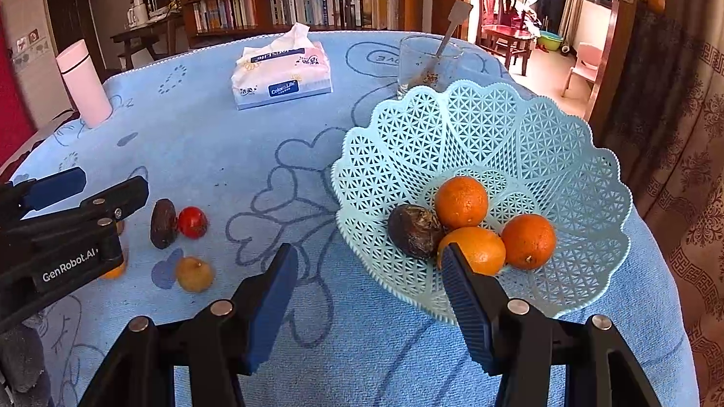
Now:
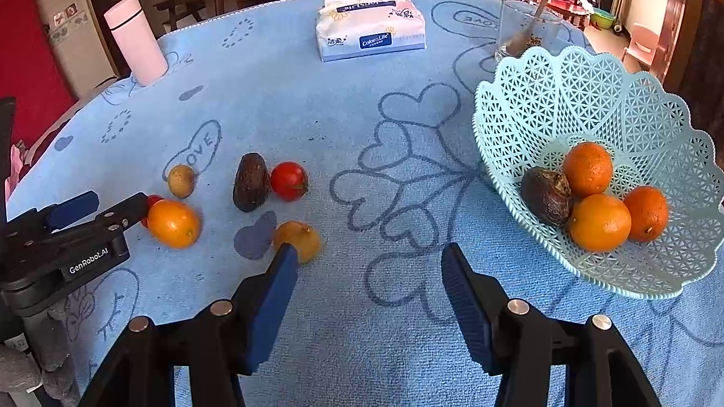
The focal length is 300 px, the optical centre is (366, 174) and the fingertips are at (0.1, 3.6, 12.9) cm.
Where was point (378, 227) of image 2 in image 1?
[259, 263]
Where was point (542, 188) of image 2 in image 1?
[404, 225]
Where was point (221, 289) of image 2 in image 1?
[141, 313]
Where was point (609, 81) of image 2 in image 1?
[503, 110]
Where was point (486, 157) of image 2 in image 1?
[345, 199]
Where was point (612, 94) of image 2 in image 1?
[506, 122]
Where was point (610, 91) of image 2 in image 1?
[503, 120]
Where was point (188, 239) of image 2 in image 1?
[117, 271]
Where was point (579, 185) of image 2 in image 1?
[448, 219]
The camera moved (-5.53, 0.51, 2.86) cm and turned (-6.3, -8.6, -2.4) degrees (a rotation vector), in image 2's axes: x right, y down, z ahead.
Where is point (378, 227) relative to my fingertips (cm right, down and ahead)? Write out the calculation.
Match in image 1: (259, 263)
Lens distortion: too large to triangulate
Depth: about 18.6 cm
Right of the camera = (x - centre x) * depth / focal length = (378 - 366) * 18.6 / 300 = 0.7 cm
Down from the camera = (y - centre y) * depth / focal length = (227 - 174) * 18.6 / 300 = 3.3 cm
Offset = (right, down, depth) - fingertips = (0.7, 3.3, 18.6) - (0.1, 3.6, 12.9) = (0.6, -0.3, 5.7) cm
Between the fingers? no
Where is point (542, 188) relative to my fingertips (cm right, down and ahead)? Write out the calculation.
Match in image 1: (404, 225)
Lens distortion: too large to triangulate
Depth: about 15.9 cm
Right of the camera: about 10.7 cm
Down from the camera: about 0.9 cm
Offset = (right, down, depth) - fingertips = (10.7, 0.9, 15.9) - (0.1, 3.6, 12.9) = (10.6, -2.7, 3.0) cm
Between the fingers? no
